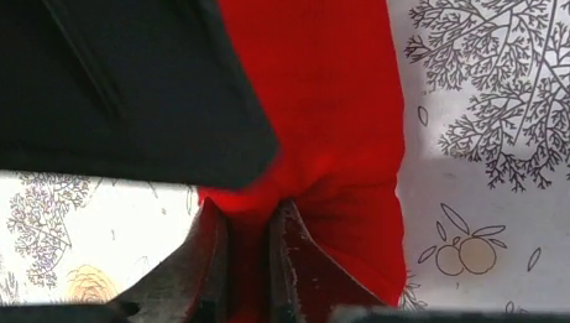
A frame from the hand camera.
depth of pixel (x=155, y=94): 8.6 cm.
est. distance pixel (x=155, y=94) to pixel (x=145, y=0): 1.5 cm.
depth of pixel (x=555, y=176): 13.8 cm.
